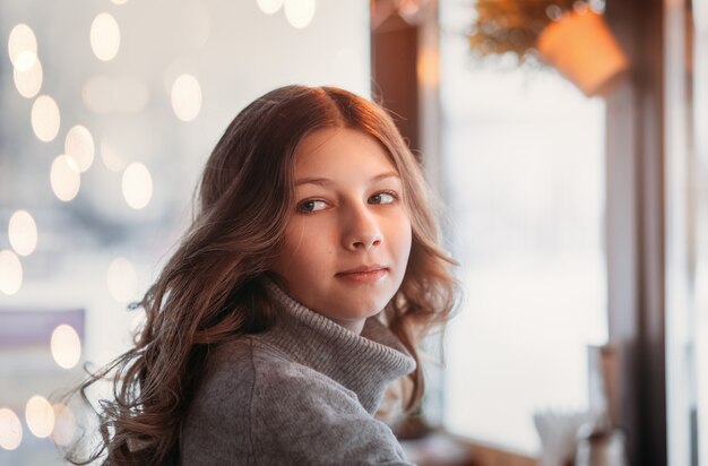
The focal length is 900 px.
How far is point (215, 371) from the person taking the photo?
0.74m

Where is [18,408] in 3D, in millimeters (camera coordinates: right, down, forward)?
(-815, 427, 2195)

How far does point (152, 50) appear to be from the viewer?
236 cm

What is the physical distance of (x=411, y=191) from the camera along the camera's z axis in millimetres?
924

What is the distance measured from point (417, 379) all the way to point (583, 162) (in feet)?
4.51

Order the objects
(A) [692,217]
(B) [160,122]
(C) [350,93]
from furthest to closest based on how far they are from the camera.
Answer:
1. (B) [160,122]
2. (A) [692,217]
3. (C) [350,93]

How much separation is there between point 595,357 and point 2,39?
160 cm

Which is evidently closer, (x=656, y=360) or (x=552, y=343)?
(x=656, y=360)

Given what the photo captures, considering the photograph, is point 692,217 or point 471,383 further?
point 471,383

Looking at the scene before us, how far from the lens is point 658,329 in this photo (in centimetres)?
209

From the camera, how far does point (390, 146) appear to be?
2.80 ft

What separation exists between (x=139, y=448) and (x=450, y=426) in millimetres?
2178

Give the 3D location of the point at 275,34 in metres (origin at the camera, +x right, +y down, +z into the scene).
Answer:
(-0.22, -0.55, 2.49)

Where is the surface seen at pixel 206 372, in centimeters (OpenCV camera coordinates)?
(-12, 12, 76)

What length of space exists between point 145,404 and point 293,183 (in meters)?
0.23

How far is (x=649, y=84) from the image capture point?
2.09 meters

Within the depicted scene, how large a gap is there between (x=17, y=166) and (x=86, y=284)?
331mm

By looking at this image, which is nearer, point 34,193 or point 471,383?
point 34,193

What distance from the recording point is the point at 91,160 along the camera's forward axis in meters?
2.28

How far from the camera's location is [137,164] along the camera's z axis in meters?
2.33

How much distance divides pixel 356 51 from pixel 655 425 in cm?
133

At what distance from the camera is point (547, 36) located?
210cm

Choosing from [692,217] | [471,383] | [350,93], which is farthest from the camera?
[471,383]
